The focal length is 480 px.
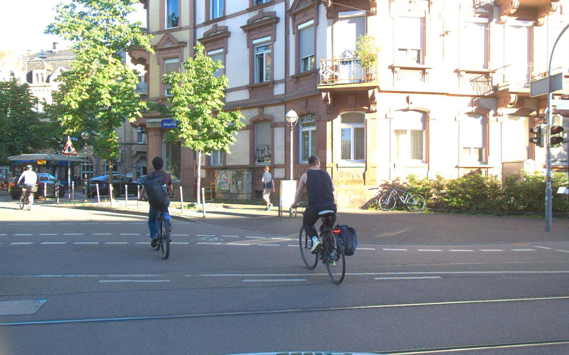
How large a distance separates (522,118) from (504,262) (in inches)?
536

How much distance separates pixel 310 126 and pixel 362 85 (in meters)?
3.43

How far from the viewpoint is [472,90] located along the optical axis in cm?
1968

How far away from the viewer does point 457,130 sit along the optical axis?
19.6 metres

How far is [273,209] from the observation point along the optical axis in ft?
60.5

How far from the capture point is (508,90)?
19.9 m

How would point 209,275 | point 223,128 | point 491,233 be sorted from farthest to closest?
point 223,128 > point 491,233 > point 209,275

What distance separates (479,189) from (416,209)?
7.70 ft

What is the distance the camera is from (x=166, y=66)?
89.1ft

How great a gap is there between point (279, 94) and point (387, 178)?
669 cm

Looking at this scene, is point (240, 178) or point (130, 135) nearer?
point (240, 178)

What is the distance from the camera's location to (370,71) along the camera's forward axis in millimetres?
18127

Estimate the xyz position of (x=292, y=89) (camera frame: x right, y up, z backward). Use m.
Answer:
(0.13, 3.66, -21.49)

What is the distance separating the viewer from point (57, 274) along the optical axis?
23.7 ft

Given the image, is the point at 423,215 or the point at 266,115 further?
the point at 266,115

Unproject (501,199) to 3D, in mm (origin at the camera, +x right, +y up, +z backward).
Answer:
(7516, -855, -16935)

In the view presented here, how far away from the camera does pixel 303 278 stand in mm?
7205

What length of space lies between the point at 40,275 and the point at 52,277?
194mm

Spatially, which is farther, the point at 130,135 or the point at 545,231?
the point at 130,135

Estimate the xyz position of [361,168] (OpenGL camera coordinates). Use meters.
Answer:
(2.87, 0.24, -18.97)

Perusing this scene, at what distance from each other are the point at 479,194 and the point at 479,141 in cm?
351

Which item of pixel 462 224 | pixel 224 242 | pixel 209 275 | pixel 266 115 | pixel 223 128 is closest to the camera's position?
pixel 209 275

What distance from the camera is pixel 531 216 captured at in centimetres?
1640
